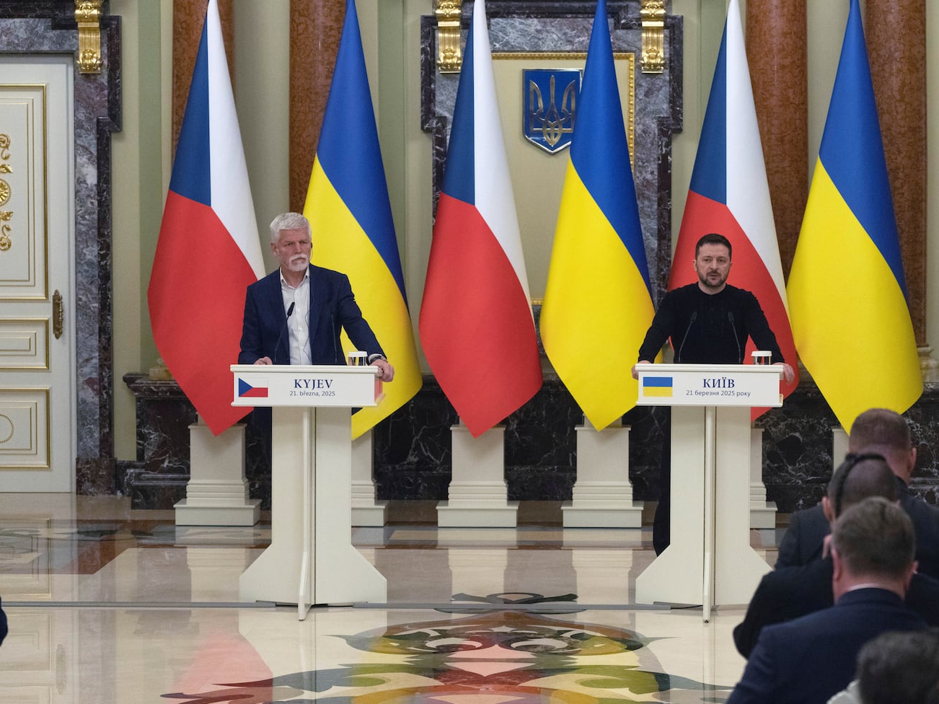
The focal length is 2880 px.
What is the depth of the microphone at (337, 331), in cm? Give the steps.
Edges: (337, 304), (338, 365)
Physical size across the view ≈ 25.0 cm
Apparent size = √((338 - 337)² + (365 - 304)²) = 61 px
Depth = focal length · physical size / apparent size = 2880 · 25.0 / 61 = 1180.3 cm
